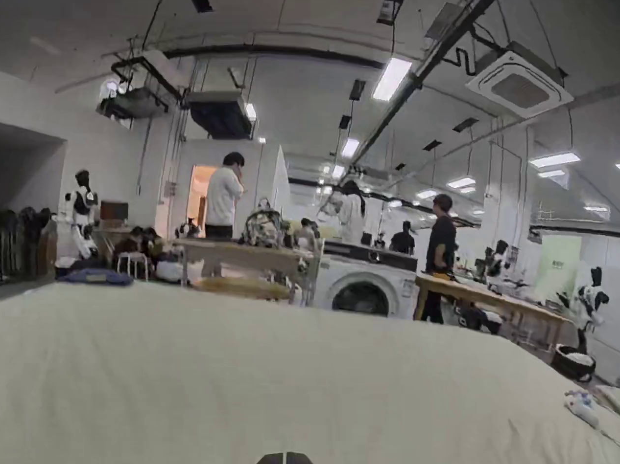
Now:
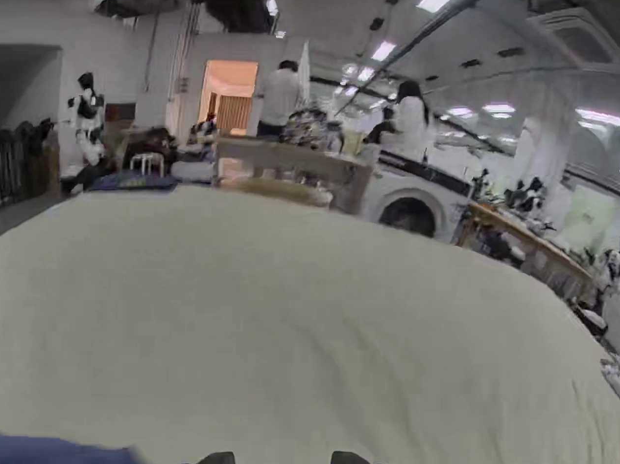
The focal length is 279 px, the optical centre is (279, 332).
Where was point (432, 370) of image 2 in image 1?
[290, 422]
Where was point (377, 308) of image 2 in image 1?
[256, 375]
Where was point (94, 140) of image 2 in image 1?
[87, 235]
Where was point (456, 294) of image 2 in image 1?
[365, 359]
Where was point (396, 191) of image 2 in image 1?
[344, 277]
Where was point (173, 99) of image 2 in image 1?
[162, 202]
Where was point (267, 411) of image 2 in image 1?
[113, 435]
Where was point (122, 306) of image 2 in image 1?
[52, 365]
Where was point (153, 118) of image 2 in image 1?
[144, 218]
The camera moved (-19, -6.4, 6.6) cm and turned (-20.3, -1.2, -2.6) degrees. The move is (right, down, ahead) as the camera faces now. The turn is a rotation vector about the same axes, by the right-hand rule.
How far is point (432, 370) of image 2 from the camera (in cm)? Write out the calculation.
In image 1: (290, 422)
Lens distortion: too large to triangulate
Depth ≈ 34.9 cm
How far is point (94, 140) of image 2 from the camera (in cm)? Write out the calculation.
In image 1: (87, 235)
Lens distortion: too large to triangulate
Depth ≈ 235.4 cm
